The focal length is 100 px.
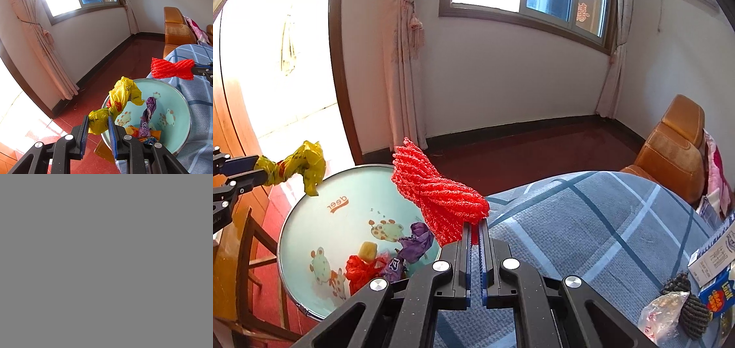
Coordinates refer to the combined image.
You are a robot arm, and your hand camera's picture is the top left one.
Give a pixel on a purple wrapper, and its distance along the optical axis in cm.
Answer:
(148, 115), 29.6 cm

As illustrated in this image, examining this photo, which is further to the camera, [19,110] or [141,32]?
[141,32]

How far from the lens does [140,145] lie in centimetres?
6.5

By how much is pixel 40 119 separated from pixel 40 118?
0.020 metres

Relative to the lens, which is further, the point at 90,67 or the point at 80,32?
the point at 90,67

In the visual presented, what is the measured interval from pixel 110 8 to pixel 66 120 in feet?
6.327

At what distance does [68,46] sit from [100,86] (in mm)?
619

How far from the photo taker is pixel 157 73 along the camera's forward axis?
20.6cm

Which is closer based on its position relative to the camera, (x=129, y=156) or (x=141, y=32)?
(x=129, y=156)

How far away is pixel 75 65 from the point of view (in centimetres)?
116.7

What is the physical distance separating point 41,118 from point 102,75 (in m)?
1.043

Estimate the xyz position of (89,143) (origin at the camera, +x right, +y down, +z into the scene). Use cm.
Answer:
(-14.0, 47.2, 74.9)

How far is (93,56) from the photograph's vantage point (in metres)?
1.397

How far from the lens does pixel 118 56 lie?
70.87 inches

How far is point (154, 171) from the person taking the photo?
0.151 feet

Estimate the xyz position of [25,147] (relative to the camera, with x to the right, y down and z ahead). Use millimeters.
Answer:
(-1005, 739, 782)

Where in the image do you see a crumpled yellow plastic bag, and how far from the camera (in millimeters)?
(121, 98), 143 millimeters

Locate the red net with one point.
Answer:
(171,69)

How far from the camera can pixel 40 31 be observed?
600 mm

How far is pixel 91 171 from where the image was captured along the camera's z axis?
0.558 metres

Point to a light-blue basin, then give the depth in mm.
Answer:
(178, 100), 216 mm
